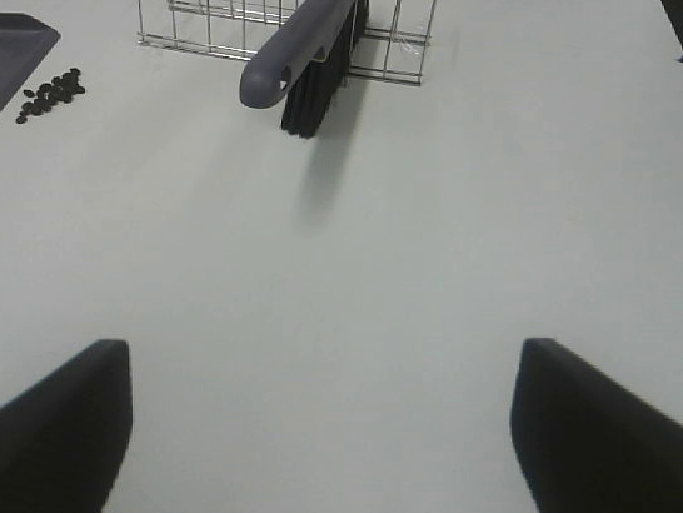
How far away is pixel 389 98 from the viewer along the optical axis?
61.1 centimetres

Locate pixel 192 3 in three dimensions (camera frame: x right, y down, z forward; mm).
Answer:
(-171, -289, 698)

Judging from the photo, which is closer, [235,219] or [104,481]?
[104,481]

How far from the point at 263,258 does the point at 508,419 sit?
20.1cm

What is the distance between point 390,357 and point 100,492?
323 mm

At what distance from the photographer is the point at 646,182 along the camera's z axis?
55.3 centimetres

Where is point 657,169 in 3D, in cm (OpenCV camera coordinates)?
(28.0, -7.8, 56.5)

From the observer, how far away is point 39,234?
46.3cm

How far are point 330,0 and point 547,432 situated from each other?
1.538 feet

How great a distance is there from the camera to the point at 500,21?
718 millimetres

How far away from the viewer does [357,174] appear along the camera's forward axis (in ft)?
1.752

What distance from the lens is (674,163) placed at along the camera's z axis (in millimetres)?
572

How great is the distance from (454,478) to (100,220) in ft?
1.024

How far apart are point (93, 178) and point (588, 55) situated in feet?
1.726

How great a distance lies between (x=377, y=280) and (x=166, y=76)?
0.314 meters

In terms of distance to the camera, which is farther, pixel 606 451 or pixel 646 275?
pixel 646 275

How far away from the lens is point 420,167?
1.791 feet

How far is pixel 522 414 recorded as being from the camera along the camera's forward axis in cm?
12.1

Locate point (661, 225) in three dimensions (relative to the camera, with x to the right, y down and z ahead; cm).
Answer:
(25.8, -2.5, 51.8)

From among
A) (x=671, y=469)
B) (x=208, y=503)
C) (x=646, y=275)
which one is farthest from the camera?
(x=646, y=275)

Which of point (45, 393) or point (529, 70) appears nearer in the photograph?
point (45, 393)

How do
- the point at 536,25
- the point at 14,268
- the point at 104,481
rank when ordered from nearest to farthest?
the point at 104,481 → the point at 14,268 → the point at 536,25

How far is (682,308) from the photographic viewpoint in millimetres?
466
